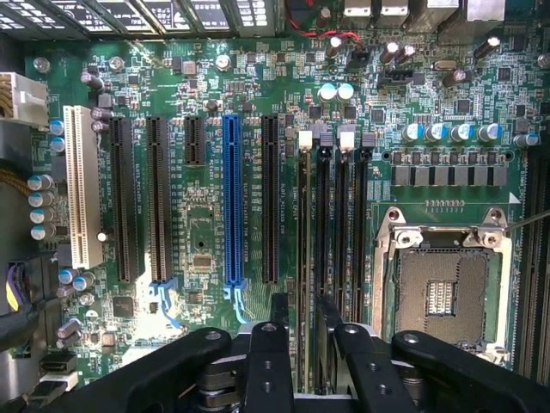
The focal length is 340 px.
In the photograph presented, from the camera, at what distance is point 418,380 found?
96 millimetres

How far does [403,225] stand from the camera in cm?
18.5

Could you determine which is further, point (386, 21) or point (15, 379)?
point (15, 379)

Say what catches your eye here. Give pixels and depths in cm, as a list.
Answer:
- ram [305,223]: 18.6 cm
- square metal processor socket [443,293]: 18.8 cm

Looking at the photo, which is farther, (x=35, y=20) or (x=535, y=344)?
(x=535, y=344)

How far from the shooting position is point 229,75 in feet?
0.592

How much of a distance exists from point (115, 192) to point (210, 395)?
0.407ft

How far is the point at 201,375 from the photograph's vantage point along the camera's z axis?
9.6cm

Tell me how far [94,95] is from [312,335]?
0.179 metres

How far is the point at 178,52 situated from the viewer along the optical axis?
0.180 meters

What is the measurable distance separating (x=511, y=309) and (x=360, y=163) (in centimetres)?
12.1

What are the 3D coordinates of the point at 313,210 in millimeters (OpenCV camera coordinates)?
(21, 0, 186)

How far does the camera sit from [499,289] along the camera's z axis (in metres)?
0.188

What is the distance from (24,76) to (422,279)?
245mm

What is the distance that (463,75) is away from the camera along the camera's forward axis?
6.53 inches

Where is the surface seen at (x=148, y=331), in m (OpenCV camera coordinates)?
(-0.073, 0.070, 0.196)

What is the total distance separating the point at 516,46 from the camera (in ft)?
0.575
